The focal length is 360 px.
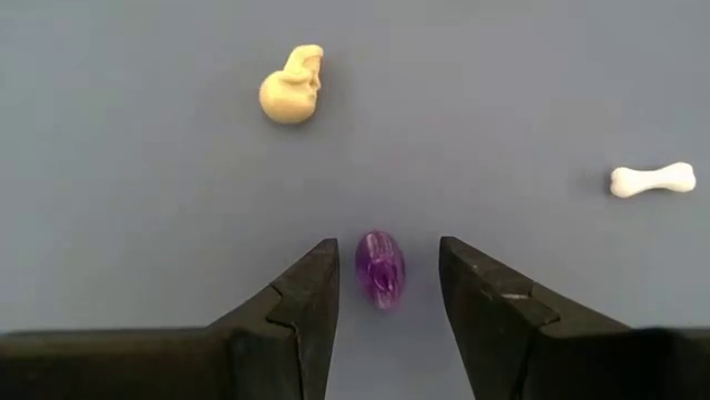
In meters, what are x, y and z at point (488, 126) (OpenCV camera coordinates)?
(0.043, -0.023, 0.113)

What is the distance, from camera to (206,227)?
0.11m

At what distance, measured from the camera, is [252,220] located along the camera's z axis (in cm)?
10.8

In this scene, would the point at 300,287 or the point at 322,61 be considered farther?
the point at 322,61

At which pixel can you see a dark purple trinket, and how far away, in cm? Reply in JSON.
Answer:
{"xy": [378, 268], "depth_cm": 10.6}

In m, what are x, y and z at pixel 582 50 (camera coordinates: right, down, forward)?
(0.075, -0.048, 0.116)

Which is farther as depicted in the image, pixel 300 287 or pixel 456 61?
pixel 456 61

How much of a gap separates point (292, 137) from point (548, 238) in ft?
0.28

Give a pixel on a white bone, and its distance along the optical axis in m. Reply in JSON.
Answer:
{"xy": [651, 179], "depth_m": 0.112}

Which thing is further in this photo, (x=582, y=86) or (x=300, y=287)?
(x=582, y=86)

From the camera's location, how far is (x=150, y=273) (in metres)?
0.11

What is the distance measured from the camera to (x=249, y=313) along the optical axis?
0.06 m

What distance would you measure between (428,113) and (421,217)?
32 mm

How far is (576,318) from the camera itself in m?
0.06

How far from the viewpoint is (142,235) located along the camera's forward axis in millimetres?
107

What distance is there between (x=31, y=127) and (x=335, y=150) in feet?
0.30

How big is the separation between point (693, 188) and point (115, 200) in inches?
7.16

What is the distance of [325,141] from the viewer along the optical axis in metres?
0.11

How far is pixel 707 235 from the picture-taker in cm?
11.6

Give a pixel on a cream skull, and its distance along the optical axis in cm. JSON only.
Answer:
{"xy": [291, 86], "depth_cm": 10.0}
